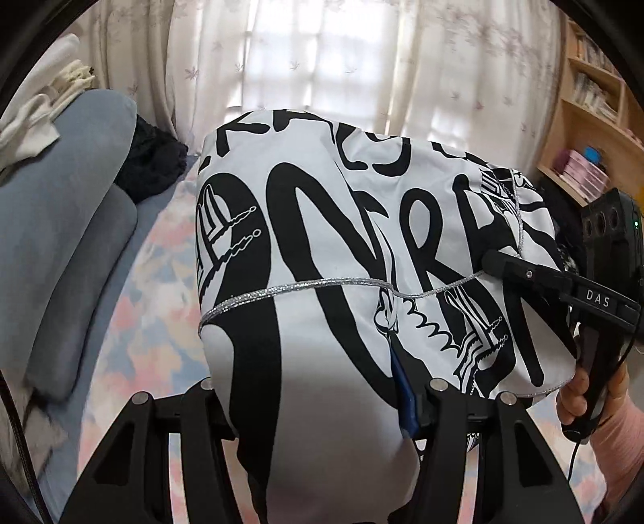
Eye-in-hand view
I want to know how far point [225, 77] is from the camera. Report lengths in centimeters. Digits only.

74.7

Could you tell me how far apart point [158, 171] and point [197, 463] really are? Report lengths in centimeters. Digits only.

96.3

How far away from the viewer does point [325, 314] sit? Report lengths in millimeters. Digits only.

79

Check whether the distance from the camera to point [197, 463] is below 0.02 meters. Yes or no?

No

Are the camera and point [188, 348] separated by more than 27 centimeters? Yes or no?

Yes

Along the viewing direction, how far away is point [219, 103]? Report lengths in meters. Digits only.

0.833

